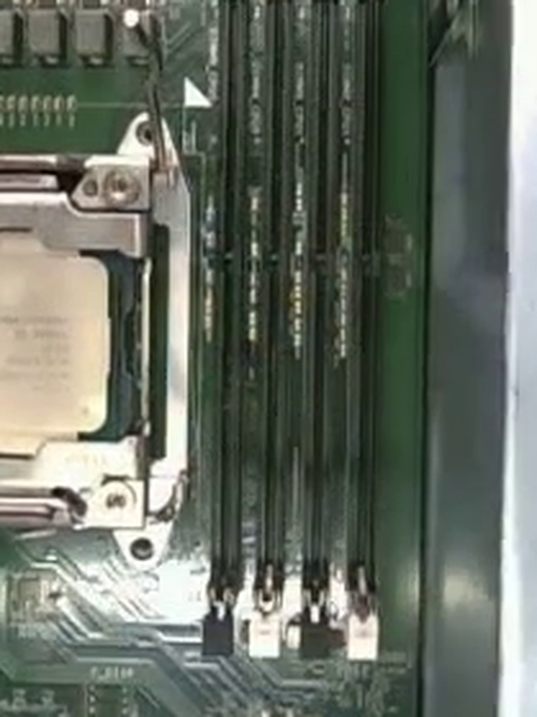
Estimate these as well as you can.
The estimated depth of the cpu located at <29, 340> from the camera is 23.2 cm.
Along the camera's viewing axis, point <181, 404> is 23.9 cm out.
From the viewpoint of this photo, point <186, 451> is 24.0 cm away.
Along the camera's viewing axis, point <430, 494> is 23.2 cm out.
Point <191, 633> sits 24.8 cm from the camera.
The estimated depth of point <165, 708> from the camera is 25.1 cm.
